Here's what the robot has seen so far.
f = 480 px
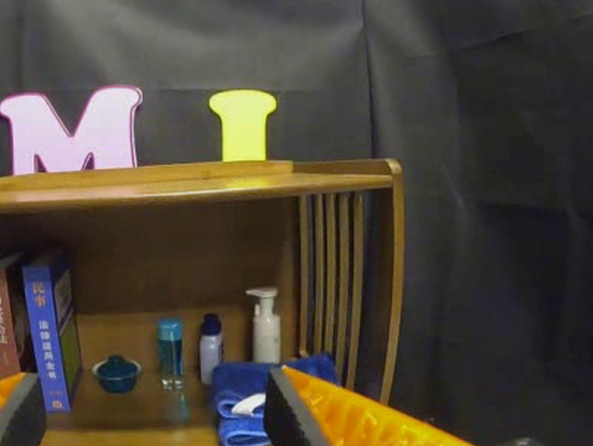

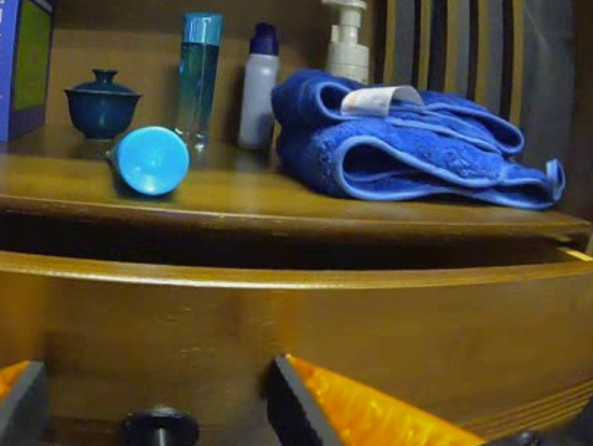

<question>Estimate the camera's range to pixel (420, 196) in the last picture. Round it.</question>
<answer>27 cm</answer>
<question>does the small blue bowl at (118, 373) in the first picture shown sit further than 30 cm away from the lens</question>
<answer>yes</answer>
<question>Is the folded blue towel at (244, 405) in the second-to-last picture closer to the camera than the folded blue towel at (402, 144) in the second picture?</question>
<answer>no</answer>
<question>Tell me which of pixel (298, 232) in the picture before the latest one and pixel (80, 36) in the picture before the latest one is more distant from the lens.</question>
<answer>pixel (80, 36) in the picture before the latest one</answer>
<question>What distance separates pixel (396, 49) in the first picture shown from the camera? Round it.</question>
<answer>116 cm</answer>
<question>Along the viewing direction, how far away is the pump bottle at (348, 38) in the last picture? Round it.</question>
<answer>45 cm</answer>
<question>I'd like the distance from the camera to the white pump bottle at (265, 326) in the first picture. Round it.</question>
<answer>73 cm</answer>
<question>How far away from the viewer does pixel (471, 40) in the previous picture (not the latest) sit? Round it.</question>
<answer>96 cm</answer>
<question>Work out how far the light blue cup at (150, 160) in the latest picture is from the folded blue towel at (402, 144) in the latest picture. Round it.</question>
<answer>14 cm</answer>
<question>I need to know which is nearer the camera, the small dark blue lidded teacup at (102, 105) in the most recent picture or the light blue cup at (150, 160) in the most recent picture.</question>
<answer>the light blue cup</answer>
